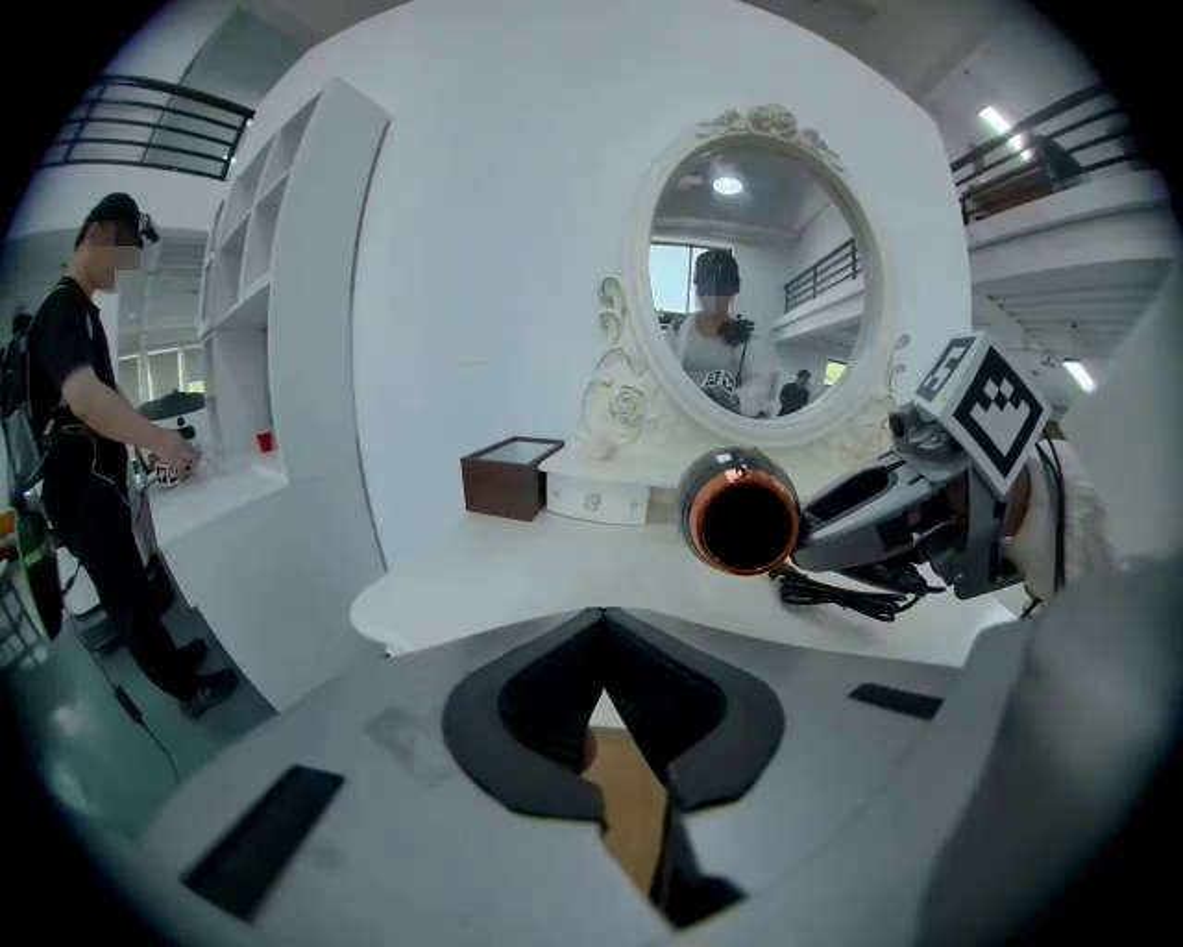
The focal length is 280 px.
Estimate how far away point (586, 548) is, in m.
0.388
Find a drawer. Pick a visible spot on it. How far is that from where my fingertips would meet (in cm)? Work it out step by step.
Where the fingertips would meet: at (616, 600), depth ≈ 11.0 cm
Drawer: at (597, 502), depth ≈ 44.2 cm
Forward = object depth - fingertip depth = 44.2 - 11.0 = 33.2 cm
Right of the fingertips ≈ -0.7 cm
Down from the fingertips ≈ -0.5 cm
Straight-line distance = √(forward² + right² + down²) = √(33.2² + (-0.7)² + (-0.5)²) = 33.2 cm
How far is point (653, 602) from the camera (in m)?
0.292
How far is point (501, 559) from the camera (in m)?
0.348
